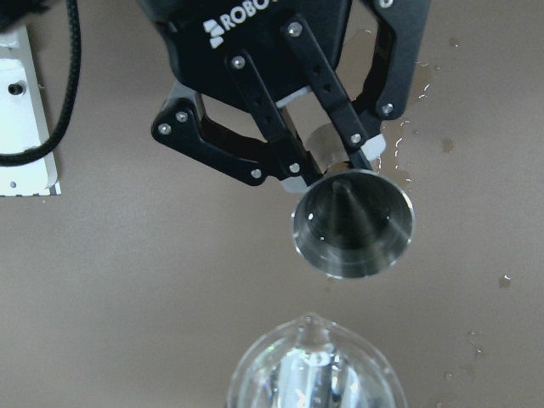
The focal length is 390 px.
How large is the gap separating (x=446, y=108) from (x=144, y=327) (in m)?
0.38

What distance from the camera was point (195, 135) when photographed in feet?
0.56

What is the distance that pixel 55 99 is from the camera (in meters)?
0.38

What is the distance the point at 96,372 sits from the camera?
1.533 ft

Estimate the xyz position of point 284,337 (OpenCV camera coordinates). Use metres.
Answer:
(0.012, 0.142, 0.415)

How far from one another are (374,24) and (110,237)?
0.33 meters

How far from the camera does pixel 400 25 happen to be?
148mm

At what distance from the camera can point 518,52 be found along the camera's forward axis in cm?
31.8

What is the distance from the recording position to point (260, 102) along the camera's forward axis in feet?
0.53

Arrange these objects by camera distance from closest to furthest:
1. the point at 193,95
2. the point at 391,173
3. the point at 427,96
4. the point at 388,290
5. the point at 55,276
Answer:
1. the point at 193,95
2. the point at 427,96
3. the point at 391,173
4. the point at 388,290
5. the point at 55,276

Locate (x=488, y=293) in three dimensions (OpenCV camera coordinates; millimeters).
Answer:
(209, 88, 381)

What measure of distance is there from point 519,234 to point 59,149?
0.45 m

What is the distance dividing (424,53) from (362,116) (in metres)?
0.20

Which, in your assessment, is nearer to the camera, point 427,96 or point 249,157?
point 249,157

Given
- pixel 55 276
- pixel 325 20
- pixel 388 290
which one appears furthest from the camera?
pixel 55 276

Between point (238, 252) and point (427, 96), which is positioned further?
point (238, 252)

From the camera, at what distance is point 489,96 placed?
0.33m

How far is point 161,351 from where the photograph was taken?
447mm

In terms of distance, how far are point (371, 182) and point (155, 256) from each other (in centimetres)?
31.3

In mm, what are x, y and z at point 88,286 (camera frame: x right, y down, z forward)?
(-203, 93, 433)

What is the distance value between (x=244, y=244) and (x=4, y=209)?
260 mm

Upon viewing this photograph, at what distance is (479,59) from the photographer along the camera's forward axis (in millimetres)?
323

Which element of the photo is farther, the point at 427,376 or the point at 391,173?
the point at 427,376
